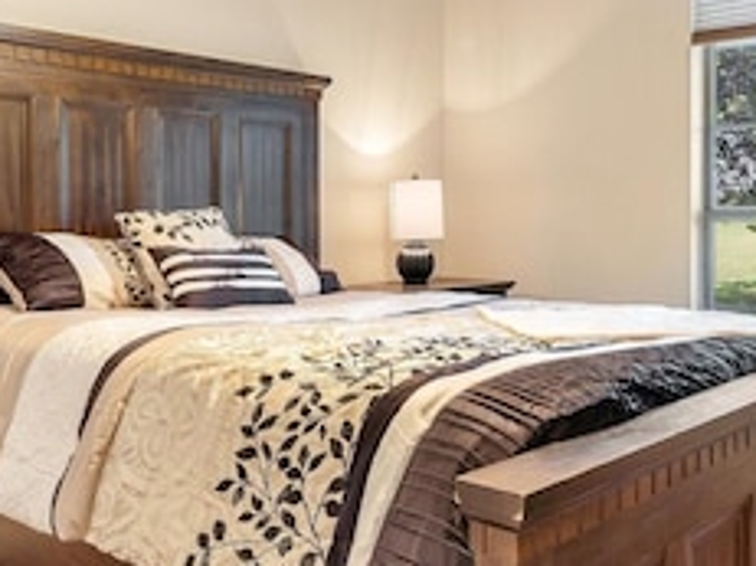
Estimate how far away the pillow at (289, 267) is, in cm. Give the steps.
Opposite edges: (265, 236), (315, 296)
Physical size ≈ 29.6 cm
Size in pixels = √((315 - 265)² + (296 - 236)²) = 78 px
Focal length ≈ 910 px
Distance from the camera = focal length × physical size / size in pixels = 910 × 29.6 / 78 = 345.3 cm
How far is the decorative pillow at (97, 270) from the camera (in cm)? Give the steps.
Opposite edges: (42, 233), (153, 303)
Physical size ≈ 41.5 cm
Size in pixels = √((153 - 42)² + (303 - 233)²) = 131 px
Distance from the camera = focal length × physical size / size in pixels = 910 × 41.5 / 131 = 288.3 cm
